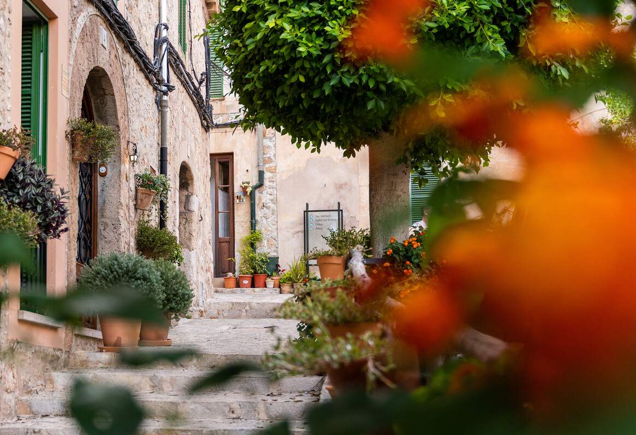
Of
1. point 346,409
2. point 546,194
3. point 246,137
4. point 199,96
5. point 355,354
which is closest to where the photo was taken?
point 546,194

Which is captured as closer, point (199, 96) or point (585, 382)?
point (585, 382)

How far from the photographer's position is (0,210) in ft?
17.5

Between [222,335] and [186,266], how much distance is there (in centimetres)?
265

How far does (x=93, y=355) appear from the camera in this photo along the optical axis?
22.1ft

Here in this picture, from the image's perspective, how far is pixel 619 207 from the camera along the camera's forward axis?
0.39m

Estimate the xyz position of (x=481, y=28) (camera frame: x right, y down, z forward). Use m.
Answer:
(1.11, -1.29, 6.46)

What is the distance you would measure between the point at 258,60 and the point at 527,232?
267 inches

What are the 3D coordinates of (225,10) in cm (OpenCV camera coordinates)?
(-74, -165, 737)

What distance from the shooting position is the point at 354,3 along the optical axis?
6.62 metres

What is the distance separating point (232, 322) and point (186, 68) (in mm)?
3831

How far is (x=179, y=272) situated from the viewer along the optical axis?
830 centimetres

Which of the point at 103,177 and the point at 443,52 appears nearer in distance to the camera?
the point at 443,52

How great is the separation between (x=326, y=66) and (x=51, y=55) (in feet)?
7.00

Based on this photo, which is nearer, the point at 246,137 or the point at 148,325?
the point at 148,325

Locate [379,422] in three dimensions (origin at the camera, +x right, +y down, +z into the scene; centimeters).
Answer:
(3, 11, 49)

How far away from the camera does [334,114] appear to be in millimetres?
6916

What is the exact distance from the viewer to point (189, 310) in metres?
10.6

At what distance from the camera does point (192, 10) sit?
1381 cm

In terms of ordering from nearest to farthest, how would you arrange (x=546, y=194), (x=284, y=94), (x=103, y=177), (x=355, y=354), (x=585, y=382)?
(x=585, y=382), (x=546, y=194), (x=355, y=354), (x=284, y=94), (x=103, y=177)

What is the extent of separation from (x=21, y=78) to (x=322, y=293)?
231 inches

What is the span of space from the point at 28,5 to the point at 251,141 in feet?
35.1

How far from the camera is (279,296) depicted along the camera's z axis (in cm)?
1365
